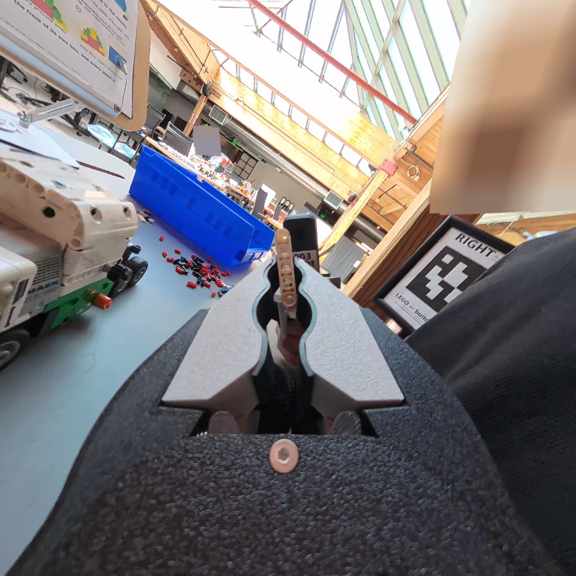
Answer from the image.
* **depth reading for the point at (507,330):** 22.5 centimetres
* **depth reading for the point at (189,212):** 49.0 centimetres
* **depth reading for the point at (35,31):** 31.8 centimetres
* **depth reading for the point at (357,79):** 419.1 centimetres
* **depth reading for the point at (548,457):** 14.8 centimetres
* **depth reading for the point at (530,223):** 342.5 centimetres
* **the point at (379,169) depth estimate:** 476.6 centimetres
